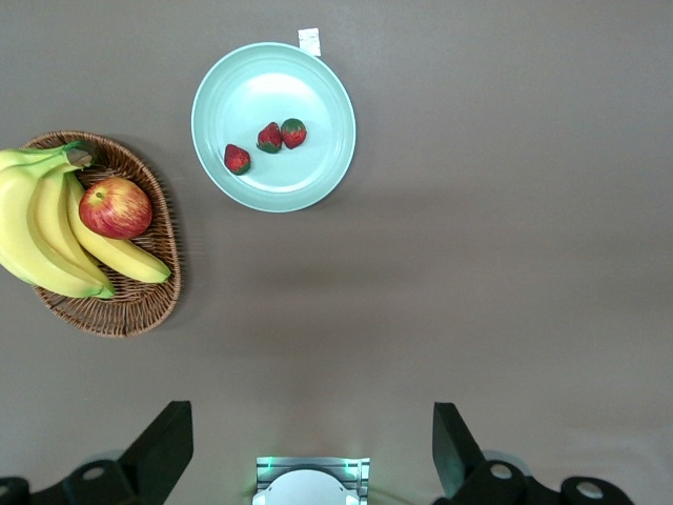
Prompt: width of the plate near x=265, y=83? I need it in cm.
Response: Looks like 19.7cm.

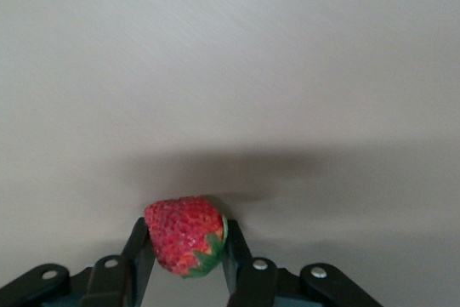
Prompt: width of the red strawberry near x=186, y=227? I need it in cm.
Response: Looks like 2.9cm.

